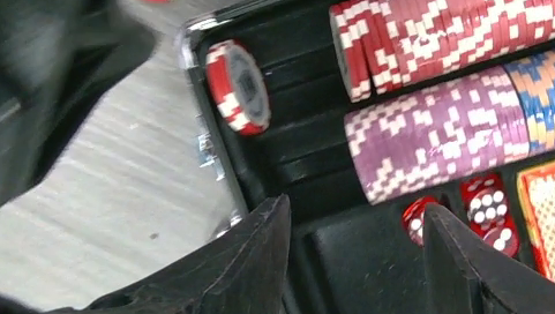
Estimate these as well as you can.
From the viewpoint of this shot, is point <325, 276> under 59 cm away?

yep

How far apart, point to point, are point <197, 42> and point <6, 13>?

10.6 cm

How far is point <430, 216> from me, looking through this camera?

12.5 cm

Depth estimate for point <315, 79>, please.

22.8 cm

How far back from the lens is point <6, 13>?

10.8 cm

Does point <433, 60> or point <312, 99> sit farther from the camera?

point <312, 99>

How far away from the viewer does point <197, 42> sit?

21.0 cm

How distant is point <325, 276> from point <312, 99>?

8.6 cm

